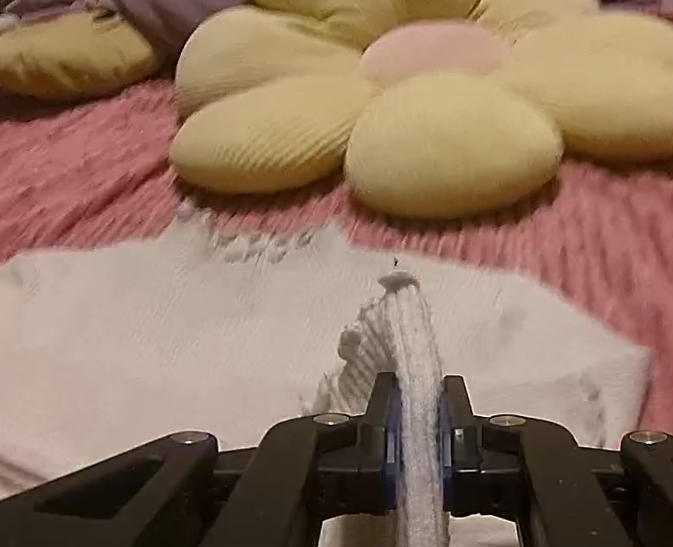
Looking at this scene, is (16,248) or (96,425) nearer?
(96,425)

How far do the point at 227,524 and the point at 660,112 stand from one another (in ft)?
1.451

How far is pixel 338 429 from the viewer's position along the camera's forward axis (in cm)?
10.0

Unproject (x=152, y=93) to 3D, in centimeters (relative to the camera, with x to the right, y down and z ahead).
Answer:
(-22.9, -21.6, 74.7)

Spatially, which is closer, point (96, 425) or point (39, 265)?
point (96, 425)

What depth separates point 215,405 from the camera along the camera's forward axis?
299 millimetres

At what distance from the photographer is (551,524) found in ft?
0.215

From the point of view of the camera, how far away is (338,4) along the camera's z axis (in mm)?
608

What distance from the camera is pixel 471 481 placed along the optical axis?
0.091m

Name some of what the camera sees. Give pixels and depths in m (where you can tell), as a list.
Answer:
- yellow flower cushion [443, 60]
- yellow pillow [71, 55]: 0.743 m
- small white knitted garment [149, 337]: 0.348 m

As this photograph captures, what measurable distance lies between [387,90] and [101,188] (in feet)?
0.829

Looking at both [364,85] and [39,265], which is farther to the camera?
[364,85]

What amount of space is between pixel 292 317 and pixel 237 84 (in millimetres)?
326

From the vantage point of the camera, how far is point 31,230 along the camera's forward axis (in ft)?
1.658

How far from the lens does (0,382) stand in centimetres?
32.5

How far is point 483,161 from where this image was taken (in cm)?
39.5

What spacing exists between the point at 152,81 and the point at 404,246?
54.0 centimetres

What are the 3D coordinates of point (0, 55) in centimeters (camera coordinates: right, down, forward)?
(-46.7, -28.4, 76.0)
